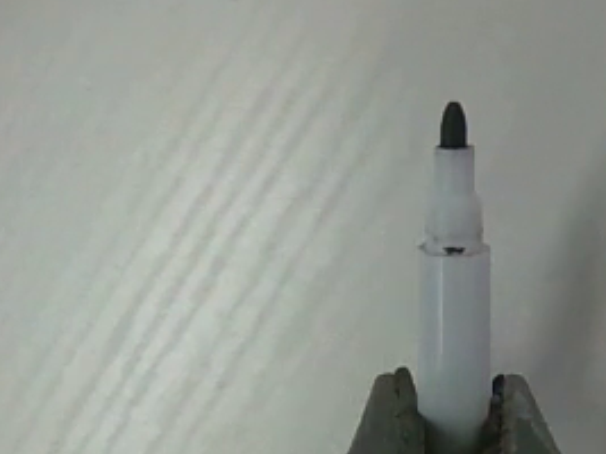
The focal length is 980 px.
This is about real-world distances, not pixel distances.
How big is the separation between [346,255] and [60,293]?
0.051 meters

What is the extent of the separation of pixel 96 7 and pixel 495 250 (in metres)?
0.081

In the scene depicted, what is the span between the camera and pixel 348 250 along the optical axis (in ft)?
0.548

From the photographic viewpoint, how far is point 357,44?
168 millimetres

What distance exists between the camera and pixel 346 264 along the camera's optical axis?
0.548 feet

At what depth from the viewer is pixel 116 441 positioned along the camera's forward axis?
0.578ft

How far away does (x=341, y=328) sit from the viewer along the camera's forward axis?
0.167 metres

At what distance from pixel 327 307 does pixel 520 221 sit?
3.6 cm

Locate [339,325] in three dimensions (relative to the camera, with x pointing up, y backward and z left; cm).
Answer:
(-1.7, -16.7, -0.7)

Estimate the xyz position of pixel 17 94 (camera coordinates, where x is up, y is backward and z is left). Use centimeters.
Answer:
(2.3, -18.3, 4.9)

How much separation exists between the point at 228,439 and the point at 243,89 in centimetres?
6.0

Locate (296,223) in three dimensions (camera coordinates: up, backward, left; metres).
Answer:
(0.000, -0.170, 0.000)

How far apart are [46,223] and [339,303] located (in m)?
0.054

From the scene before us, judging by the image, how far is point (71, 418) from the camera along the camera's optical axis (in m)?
0.179

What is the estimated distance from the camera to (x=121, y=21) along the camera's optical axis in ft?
0.588

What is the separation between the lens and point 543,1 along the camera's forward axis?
0.527 feet

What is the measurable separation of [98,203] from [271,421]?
0.048m

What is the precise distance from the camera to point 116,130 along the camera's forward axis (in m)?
0.178
